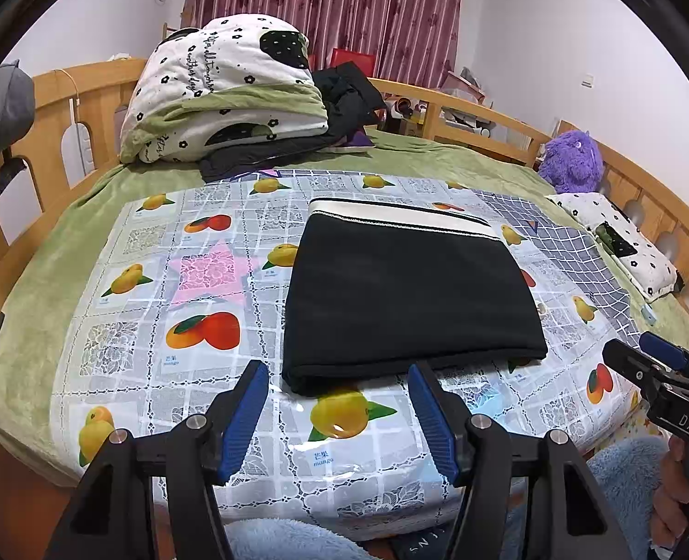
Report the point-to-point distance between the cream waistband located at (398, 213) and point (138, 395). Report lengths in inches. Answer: About 16.1 inches.
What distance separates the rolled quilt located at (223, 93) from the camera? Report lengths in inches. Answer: It's 21.8 inches away.
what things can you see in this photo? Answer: there's a bed with a wooden frame, a folded dark garment on a plastic sheet, a bundled quilt, a pillow, a fluffy toy-like thing, curtains and some gripper jaws.
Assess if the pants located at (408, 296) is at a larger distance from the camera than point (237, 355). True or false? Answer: true
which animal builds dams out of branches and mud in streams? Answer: a beaver
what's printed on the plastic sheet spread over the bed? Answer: fruit and lace-like patterns
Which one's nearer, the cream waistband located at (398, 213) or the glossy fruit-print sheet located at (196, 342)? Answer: Closer: the glossy fruit-print sheet
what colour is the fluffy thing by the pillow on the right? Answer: the fluffy thing by the pillow is purple.
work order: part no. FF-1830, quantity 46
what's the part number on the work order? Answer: the part number is FF-1830.
